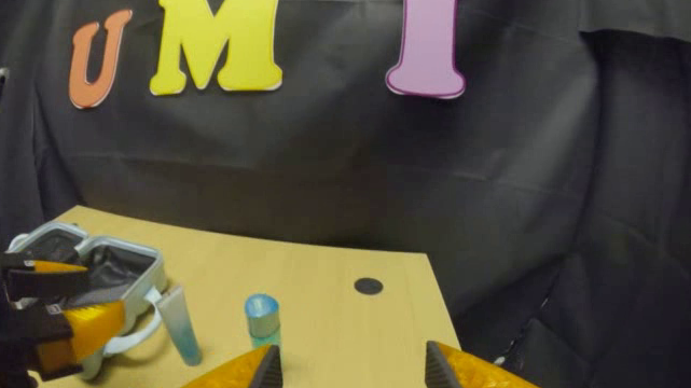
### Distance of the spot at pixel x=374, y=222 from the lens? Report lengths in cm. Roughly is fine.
81 centimeters

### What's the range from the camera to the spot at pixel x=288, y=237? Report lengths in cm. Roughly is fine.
84 centimeters

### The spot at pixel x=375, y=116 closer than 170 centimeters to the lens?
yes

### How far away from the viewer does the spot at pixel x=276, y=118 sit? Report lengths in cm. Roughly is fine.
74 centimeters

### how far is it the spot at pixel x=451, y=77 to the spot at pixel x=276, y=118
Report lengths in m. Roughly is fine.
0.38 meters

